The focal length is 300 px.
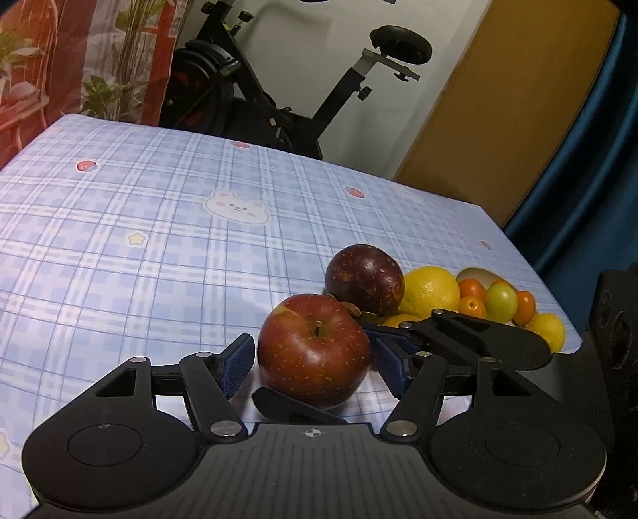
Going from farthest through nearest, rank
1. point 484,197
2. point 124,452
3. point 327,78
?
1. point 327,78
2. point 484,197
3. point 124,452

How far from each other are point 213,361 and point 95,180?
27.0 cm

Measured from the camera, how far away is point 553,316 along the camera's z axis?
26.4 centimetres

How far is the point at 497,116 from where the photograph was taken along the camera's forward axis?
522 millimetres

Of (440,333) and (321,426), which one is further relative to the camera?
(440,333)

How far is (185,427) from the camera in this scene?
0.189 ft

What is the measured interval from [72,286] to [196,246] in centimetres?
10.9

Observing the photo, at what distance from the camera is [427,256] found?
1.179ft

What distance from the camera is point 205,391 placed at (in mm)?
76

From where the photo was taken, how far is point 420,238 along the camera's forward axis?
388mm

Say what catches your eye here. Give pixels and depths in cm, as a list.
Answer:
- exercise bike (298, 125): 100.6 cm
- apple (315, 351): 12.1 cm

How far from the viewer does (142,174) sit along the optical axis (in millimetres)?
275

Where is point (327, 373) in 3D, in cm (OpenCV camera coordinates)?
(0.5, 4.2, 11.8)

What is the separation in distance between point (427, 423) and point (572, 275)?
0.68 metres

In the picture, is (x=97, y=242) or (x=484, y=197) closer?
(x=97, y=242)

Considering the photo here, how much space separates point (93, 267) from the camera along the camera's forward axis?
17.8 cm

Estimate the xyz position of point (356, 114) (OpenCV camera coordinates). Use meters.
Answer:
(0.182, -0.680, 1.177)

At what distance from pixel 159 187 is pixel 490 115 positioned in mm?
668
